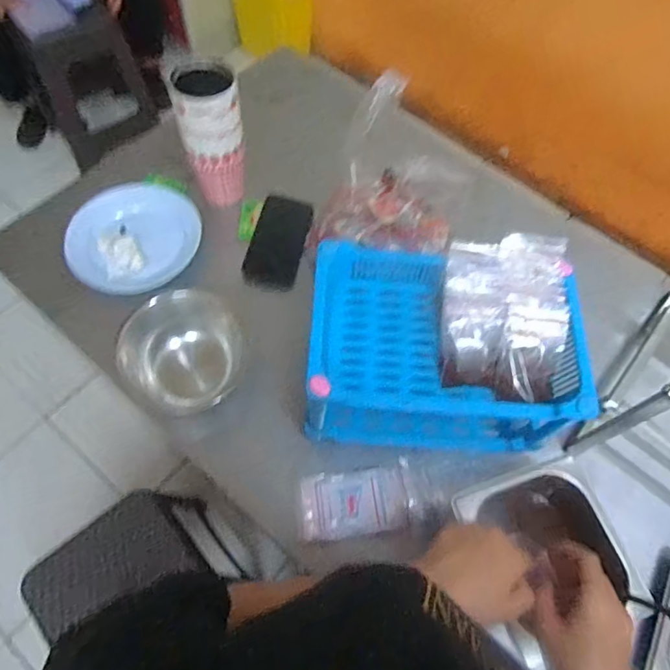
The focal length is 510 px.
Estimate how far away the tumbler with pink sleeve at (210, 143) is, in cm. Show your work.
Edges: (198, 60), (223, 207)
True size across the view ~ 22.5 cm
Size in the image = sqrt((223 - 198)**2 + (207 - 60)**2) = 149 px
Depth = focal length * true size / size in the image = 510 * 22.5 / 149 = 77.0 cm
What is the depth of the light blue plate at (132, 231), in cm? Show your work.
Edges: (64, 238), (201, 238)
True size across the view ~ 21.5 cm
Size in the image = 201 - 64 = 137 px
Depth = focal length * true size / size in the image = 510 * 21.5 / 137 = 80.0 cm
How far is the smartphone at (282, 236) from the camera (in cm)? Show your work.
Edges: (291, 197), (264, 287)
True size across the view ~ 14.7 cm
Size in the image = sqrt((291 - 264)**2 + (287 - 197)**2) = 94 px
Depth = focal length * true size / size in the image = 510 * 14.7 / 94 = 79.8 cm
